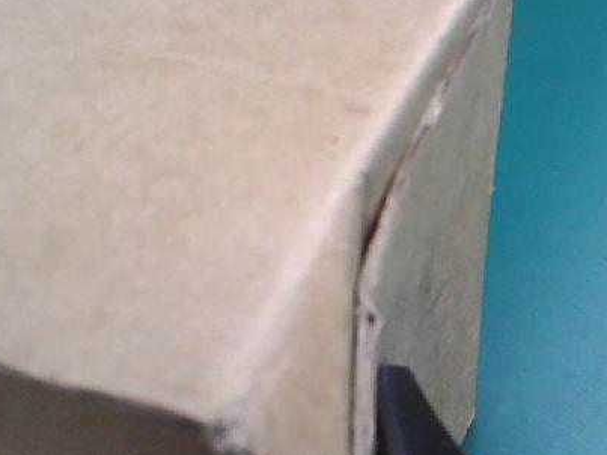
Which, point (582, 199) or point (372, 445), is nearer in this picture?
point (372, 445)

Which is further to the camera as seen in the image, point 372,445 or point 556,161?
point 556,161

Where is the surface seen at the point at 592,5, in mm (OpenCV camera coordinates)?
(142, -109, 359)

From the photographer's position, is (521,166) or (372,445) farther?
(521,166)

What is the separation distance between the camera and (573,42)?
35.0cm

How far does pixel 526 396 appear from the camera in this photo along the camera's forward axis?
270 mm

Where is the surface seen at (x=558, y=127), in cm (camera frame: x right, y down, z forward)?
(11.4, -4.5, 32.8)

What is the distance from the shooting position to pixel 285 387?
0.078 m

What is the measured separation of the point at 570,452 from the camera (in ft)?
0.839

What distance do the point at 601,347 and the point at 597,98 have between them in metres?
0.120

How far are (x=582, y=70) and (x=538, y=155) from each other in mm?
52

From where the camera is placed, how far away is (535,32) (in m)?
0.361

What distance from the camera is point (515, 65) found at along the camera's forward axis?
354 mm

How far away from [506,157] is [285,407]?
271 millimetres

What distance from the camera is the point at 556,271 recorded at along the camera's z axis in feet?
0.958

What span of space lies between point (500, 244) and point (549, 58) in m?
0.105

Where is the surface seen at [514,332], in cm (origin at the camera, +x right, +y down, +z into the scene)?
(8.1, 4.0, 28.4)

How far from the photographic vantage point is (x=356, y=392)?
0.098m

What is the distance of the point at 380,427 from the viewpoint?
0.098m

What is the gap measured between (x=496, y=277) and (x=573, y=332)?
37mm

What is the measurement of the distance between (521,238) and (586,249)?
0.026 m
